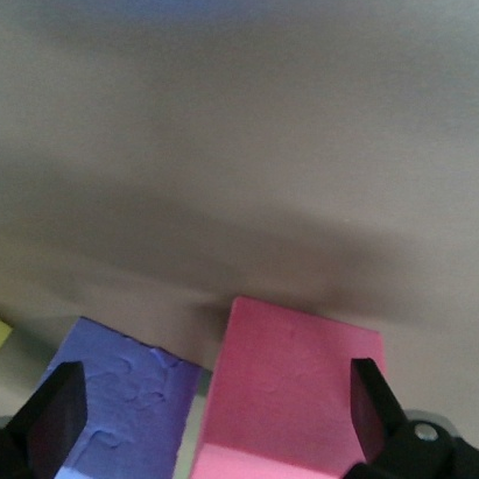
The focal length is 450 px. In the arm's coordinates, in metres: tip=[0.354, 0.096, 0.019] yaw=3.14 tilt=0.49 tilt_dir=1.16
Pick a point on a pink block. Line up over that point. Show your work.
Pink block: at (277, 421)
Where the gripper would land: (218, 365)
Offset right in the image ≈ 0.025 m
Offset up in the image ≈ 0.008 m, ignoring height (the point only appears below the landing spot because of the viewpoint)
Image right, in the arm's axes = (cos(yaw), sin(yaw)) = (cos(3.14), sin(3.14)) = (-1.000, 0.002)
Image up, in the arm's axes = (-sin(yaw), cos(yaw)) = (-0.002, -1.000)
Move = offset right × image right + offset up × image up = 0.025 × (-1.000, 0.002) + 0.008 × (-0.002, -1.000) = (-0.025, -0.008) m
Goal = tip + move = (0.354, 0.096) + (-0.025, -0.008) = (0.329, 0.088) m
Distance to move = √((-0.025)² + (-0.008)²) = 0.026 m
Lined up before the move (within 0.02 m)? 0.026 ≥ 0.02, so no
